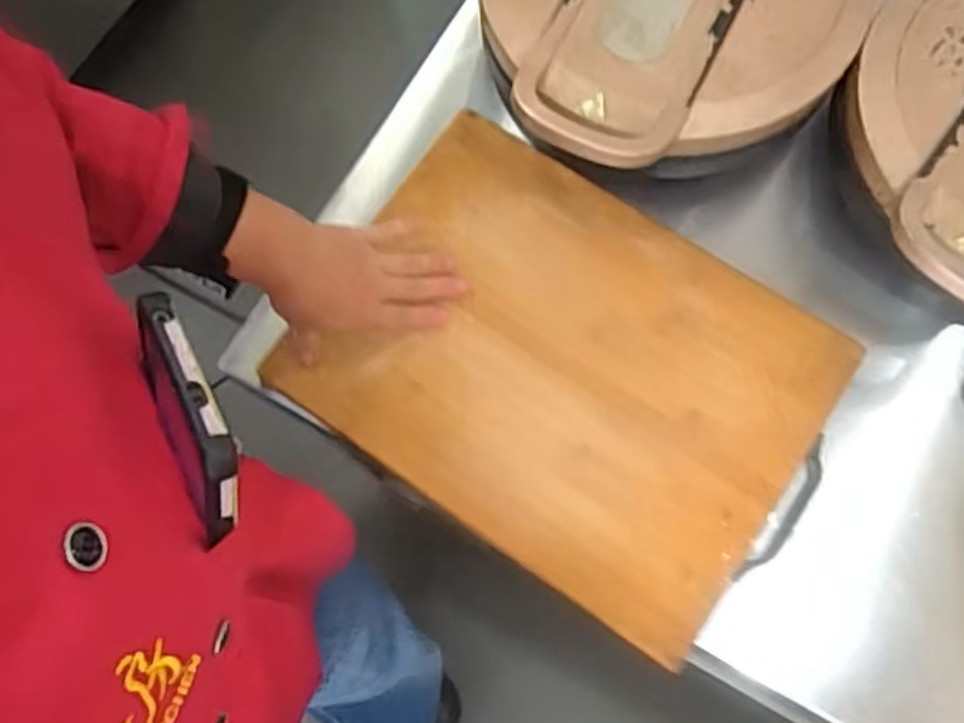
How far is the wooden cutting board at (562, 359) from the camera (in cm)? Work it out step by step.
Edges: (380, 215), (782, 496)
Real span ~ 39.8 cm
Span in the image = sqrt((782 - 380)**2 + (496 - 215)**2) = 490 px
Focal length ~ 800 px
Depth = focal length * real span / span in the image = 800 * 39.8 / 490 = 65.0 cm
